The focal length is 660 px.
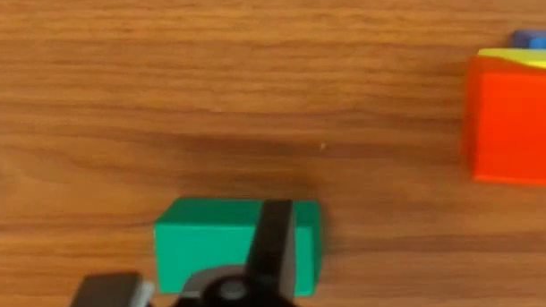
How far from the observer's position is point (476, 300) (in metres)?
0.272

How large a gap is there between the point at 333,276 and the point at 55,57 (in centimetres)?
14.3

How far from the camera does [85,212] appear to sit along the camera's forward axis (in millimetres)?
292

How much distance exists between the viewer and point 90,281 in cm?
11.7

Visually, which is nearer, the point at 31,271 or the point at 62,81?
the point at 62,81

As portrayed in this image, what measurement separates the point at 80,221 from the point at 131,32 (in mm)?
85

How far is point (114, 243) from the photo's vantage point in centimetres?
29.4

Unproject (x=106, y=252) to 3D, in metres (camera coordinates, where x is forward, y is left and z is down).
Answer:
(0.296, 0.071, 0.043)

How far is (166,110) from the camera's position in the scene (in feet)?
0.893

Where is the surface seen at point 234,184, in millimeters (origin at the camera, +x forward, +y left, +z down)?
(276, 15, 13)

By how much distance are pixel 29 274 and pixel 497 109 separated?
0.226m

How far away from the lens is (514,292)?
0.268 meters

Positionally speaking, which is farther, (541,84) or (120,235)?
(120,235)

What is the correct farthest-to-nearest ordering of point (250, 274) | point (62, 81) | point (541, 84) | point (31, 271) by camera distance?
point (31, 271), point (62, 81), point (541, 84), point (250, 274)

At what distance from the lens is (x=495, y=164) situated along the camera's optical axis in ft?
0.549

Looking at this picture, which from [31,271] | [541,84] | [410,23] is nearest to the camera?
[541,84]

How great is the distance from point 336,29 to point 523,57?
83 mm

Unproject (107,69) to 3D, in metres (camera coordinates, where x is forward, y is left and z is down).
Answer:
(0.272, 0.064, -0.033)

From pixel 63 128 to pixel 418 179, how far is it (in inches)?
5.74

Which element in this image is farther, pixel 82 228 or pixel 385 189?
pixel 82 228

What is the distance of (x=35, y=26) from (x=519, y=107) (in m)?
0.194

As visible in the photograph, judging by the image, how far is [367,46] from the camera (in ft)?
0.823

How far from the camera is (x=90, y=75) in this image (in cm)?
27.4
